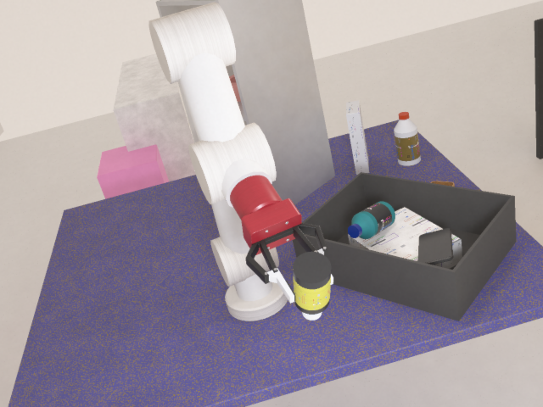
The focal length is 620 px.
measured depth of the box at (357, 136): 1.80 m
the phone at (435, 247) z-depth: 1.30 m
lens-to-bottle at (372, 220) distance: 1.37 m
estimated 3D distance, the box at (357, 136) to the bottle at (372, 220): 0.49 m
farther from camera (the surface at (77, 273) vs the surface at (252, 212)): The surface at (77, 273)
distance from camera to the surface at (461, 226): 1.48 m
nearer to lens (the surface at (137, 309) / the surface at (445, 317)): The surface at (445, 317)
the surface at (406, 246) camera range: 1.37 m
